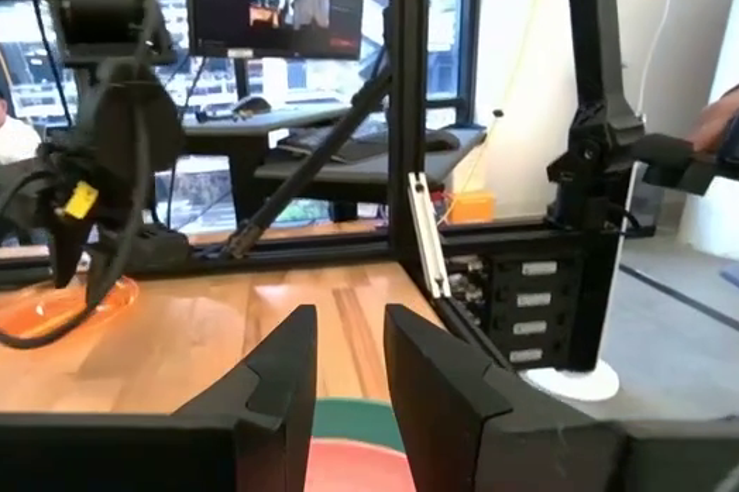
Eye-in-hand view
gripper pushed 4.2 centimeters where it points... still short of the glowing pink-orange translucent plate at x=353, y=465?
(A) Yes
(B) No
(A)
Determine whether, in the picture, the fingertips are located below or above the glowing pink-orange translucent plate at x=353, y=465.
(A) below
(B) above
(B)
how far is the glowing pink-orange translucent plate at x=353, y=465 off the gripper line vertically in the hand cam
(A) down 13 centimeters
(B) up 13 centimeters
(A)
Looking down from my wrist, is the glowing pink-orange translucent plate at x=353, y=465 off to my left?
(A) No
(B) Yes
(A)
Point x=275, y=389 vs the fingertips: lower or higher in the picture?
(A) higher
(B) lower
(B)
